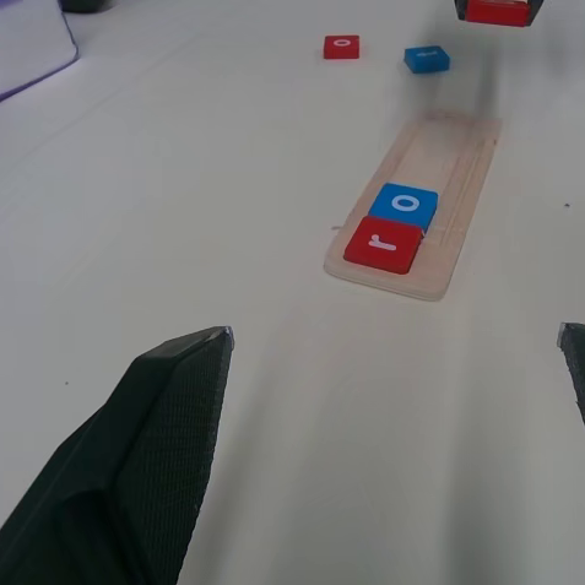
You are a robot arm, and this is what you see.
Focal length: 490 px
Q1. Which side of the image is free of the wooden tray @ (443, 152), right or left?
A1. Left.

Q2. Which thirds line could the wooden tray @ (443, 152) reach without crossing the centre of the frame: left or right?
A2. Right.

